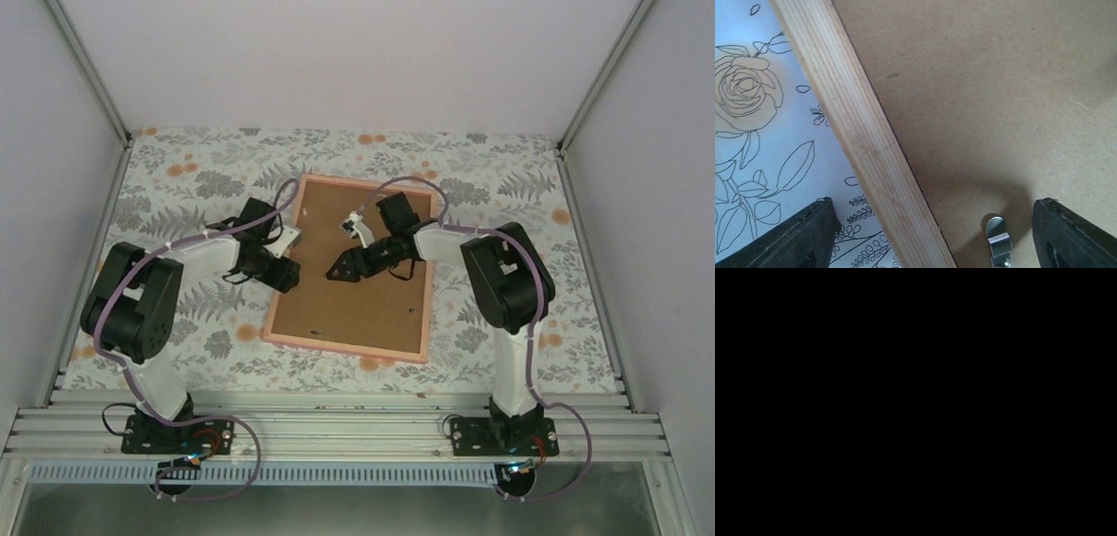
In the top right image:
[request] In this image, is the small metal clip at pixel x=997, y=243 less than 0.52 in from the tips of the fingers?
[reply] No
